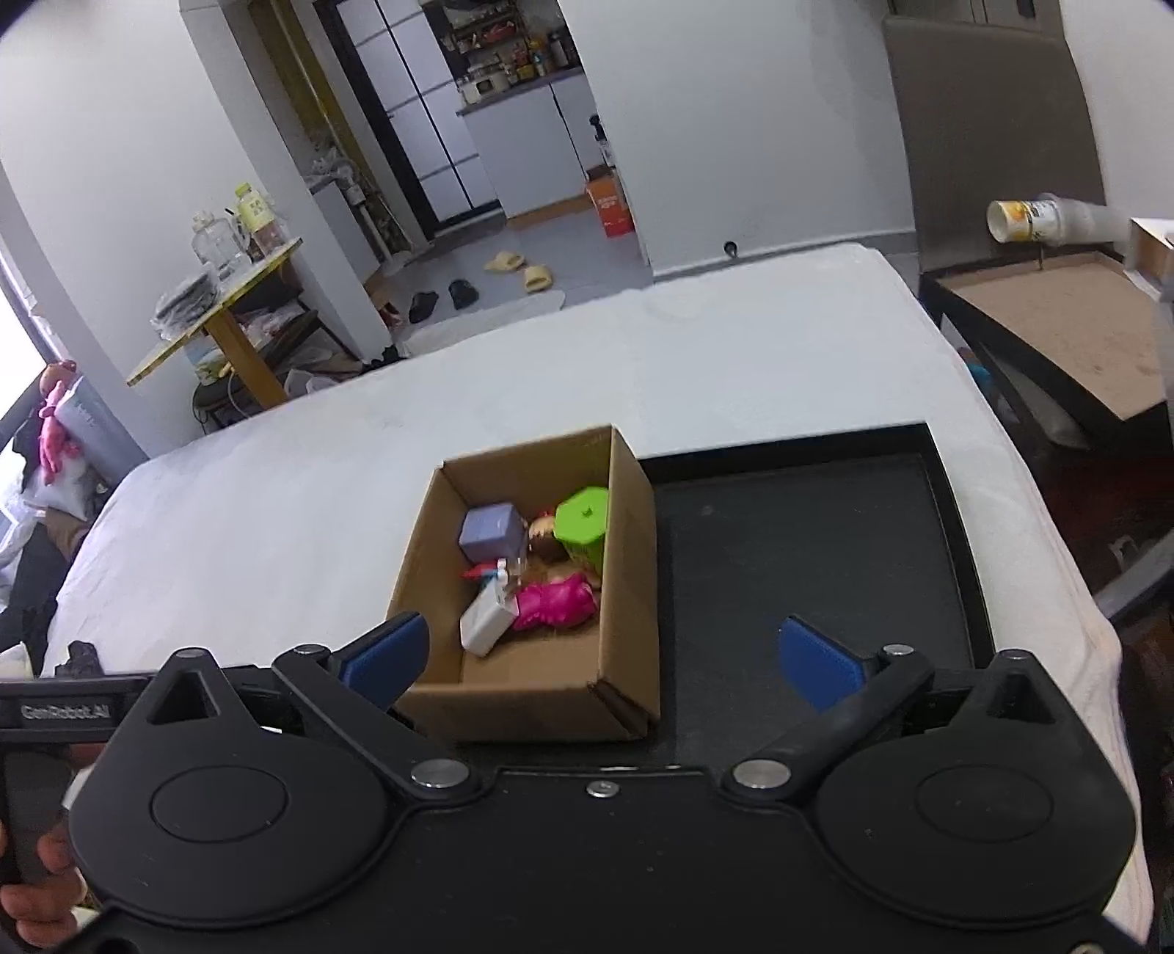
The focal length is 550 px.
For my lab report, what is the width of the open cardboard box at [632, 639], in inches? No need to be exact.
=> 7
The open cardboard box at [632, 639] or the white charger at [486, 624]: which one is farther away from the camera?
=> white charger
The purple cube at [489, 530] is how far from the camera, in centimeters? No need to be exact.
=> 41
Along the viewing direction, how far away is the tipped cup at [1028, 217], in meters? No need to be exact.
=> 0.51
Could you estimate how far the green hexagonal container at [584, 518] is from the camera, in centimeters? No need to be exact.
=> 38
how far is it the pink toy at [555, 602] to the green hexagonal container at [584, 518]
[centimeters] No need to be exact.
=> 6
